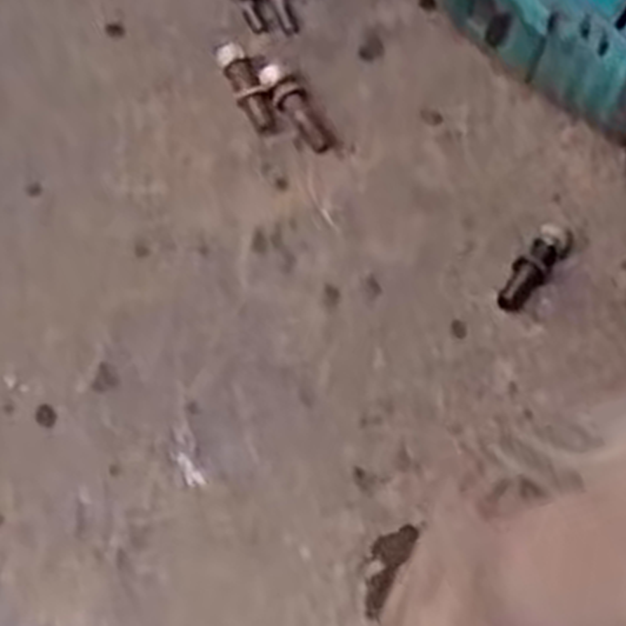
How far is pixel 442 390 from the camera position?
47.3 centimetres

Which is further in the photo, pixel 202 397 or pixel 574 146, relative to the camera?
pixel 574 146

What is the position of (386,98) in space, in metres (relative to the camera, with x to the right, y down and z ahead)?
(0.028, -0.082, 0.525)

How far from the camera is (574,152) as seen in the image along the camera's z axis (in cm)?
53.6

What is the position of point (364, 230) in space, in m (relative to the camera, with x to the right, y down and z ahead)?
(0.019, -0.030, 0.505)

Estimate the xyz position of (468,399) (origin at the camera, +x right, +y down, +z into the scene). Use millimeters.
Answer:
(54, 30, 475)

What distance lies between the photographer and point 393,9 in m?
0.55

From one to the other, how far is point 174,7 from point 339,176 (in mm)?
98

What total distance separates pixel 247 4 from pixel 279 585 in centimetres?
23.7

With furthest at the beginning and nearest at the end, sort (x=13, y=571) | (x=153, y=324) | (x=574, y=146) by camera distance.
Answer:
(x=574, y=146)
(x=153, y=324)
(x=13, y=571)

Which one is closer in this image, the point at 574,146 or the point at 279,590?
the point at 279,590

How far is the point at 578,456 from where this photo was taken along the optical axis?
0.710 feet

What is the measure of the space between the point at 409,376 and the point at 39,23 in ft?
0.64

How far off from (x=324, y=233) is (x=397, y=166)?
42 mm

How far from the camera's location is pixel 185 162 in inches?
20.06

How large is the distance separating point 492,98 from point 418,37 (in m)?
0.04

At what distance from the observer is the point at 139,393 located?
1.503 feet

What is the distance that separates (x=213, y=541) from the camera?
434 mm

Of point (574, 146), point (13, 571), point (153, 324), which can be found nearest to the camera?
point (13, 571)

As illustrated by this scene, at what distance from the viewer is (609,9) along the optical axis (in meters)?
0.50

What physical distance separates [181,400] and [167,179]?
0.304 feet

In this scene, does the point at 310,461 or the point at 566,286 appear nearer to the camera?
the point at 310,461

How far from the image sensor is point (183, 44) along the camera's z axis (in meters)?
0.53
